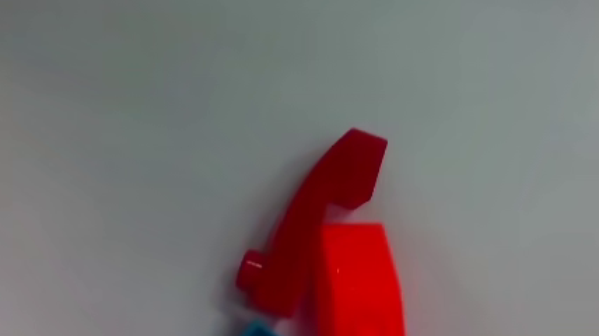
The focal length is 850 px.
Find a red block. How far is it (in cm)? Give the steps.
Position in the image: (357, 284)
Edges: (315, 295), (399, 291)
Apparent span = √((399 − 315)² + (295 − 291)²) = 84 px
Real span ≈ 1.9 cm
Distance from the camera = focal length × real span / apparent span = 850 × 1.9 / 84 = 19.2 cm
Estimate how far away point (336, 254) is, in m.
0.196
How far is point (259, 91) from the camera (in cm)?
21.5
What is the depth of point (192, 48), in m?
0.215
